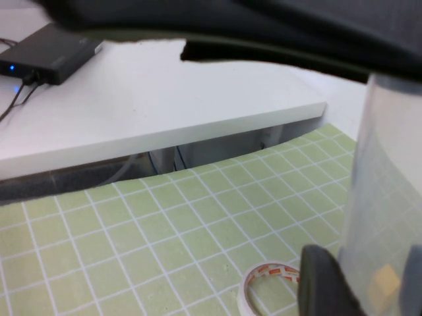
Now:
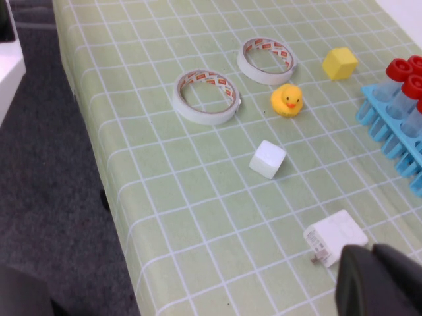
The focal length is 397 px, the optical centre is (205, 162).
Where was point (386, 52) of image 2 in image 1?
out of view
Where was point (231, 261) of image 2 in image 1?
out of view
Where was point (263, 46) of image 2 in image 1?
[270, 271]
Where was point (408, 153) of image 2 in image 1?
out of view
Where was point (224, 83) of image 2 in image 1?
out of view
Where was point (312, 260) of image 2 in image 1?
out of view
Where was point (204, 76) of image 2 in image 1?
out of view
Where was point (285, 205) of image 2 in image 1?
out of view
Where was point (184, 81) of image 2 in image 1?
out of view
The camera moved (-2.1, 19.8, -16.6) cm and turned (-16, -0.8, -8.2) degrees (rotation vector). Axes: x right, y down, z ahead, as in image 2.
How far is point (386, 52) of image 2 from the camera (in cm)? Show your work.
In image 1: out of view, so can't triangulate
Depth ~ 71.7 cm
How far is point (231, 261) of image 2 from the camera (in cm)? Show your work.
In image 1: out of view, so can't triangulate
Depth ~ 43.7 cm
